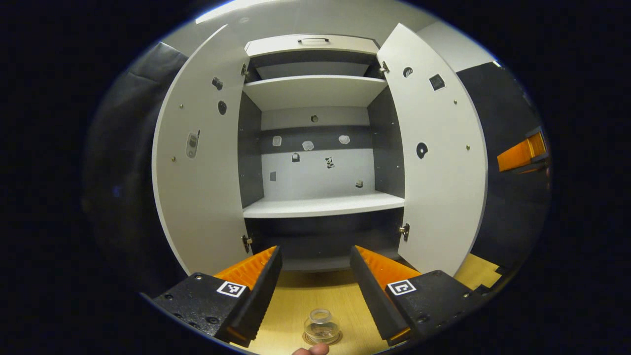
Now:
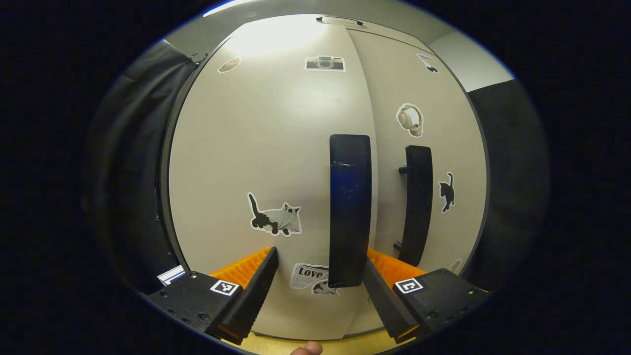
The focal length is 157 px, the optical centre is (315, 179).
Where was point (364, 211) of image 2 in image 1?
moved
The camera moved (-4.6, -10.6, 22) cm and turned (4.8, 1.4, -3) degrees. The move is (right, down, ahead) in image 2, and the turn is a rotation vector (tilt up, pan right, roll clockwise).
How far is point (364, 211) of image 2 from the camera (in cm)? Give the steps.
Same point in image 1: it moved, so can't triangulate
Estimated depth: about 10.5 cm
